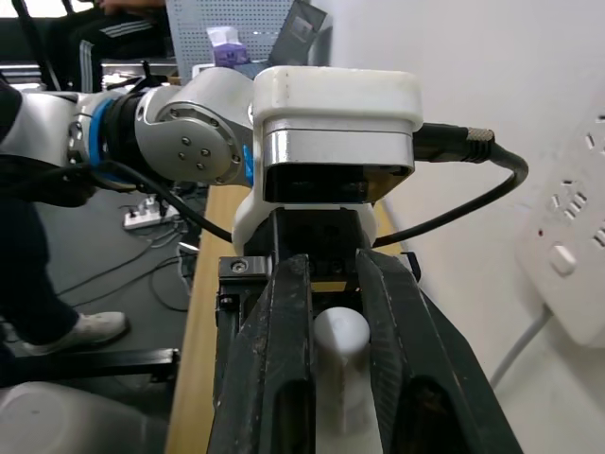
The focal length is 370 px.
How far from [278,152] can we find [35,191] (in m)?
0.23

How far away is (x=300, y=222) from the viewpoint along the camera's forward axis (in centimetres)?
12.9

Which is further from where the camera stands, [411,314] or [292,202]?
[292,202]

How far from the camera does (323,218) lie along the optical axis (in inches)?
5.15

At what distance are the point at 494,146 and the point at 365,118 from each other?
6.2cm

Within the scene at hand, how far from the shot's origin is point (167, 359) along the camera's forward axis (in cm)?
94.8

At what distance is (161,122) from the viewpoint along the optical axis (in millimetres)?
215

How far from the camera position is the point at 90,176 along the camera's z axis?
9.87 inches

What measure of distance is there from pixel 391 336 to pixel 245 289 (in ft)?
0.23

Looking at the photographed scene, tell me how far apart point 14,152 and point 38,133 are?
0.060ft

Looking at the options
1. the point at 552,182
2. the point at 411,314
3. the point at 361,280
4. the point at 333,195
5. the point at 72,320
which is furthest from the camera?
the point at 72,320

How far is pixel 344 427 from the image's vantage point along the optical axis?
0.09m

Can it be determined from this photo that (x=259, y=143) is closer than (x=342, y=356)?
No

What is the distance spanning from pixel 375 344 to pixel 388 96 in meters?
0.07

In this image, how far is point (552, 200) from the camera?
0.23 metres

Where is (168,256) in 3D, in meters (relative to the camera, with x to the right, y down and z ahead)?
(-0.470, 0.104, 1.287)

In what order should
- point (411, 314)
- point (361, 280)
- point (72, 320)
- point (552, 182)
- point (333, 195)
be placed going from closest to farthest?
point (411, 314) < point (361, 280) < point (333, 195) < point (552, 182) < point (72, 320)

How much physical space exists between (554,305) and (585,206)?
66mm

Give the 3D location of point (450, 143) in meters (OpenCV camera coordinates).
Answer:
(0.054, -0.031, 0.134)

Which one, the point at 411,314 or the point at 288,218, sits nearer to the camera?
the point at 411,314

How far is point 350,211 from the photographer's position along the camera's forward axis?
0.13 m

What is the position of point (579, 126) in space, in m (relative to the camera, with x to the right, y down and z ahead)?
(0.161, -0.059, 0.212)

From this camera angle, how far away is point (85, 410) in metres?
0.39
